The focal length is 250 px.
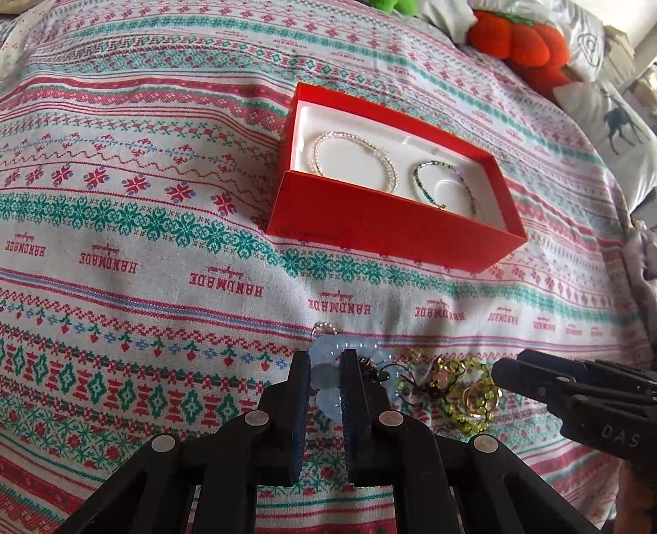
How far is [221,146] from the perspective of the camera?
0.183 metres

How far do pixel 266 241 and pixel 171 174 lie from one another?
7.5 centimetres

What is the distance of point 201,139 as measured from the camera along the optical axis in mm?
178

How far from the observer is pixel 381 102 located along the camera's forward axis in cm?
26.9

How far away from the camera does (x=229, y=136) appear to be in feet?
0.629

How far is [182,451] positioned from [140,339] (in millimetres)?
94

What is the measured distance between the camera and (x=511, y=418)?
7.07 inches

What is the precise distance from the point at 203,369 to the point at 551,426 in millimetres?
278

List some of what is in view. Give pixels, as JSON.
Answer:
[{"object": "pale blue bracelet", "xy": [328, 401]}]

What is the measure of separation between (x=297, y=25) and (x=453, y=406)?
44.2 centimetres

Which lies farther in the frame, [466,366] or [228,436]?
[466,366]

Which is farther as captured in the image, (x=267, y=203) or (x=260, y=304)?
(x=267, y=203)

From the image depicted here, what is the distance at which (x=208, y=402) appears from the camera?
131mm

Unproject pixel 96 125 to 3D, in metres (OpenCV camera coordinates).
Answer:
(-0.170, -0.110, 0.151)

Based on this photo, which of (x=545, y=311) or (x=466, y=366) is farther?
(x=545, y=311)

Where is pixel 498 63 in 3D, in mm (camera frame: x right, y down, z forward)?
(458, -577, 570)

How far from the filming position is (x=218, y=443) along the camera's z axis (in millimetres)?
64

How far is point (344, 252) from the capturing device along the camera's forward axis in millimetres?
198
